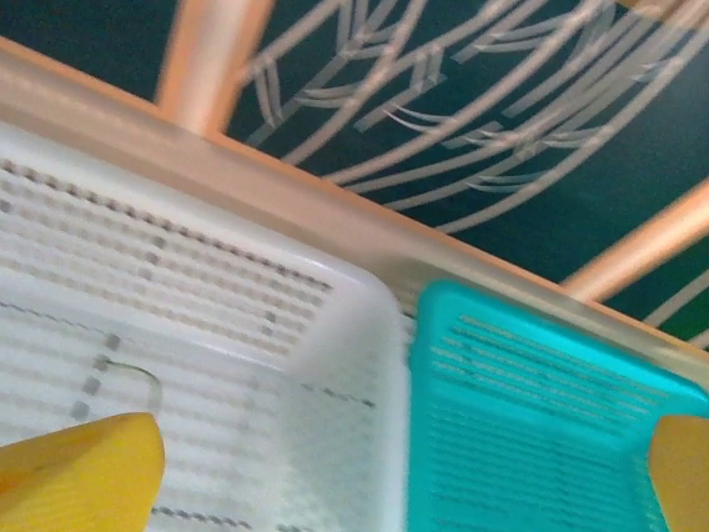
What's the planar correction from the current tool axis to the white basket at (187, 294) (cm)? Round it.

Left by 14 centimetres, down by 10 centimetres

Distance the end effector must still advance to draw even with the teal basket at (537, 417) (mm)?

292 millimetres

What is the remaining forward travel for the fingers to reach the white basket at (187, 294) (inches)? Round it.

9 inches

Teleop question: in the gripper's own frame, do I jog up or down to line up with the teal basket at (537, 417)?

Down

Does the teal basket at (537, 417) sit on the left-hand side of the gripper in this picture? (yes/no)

No

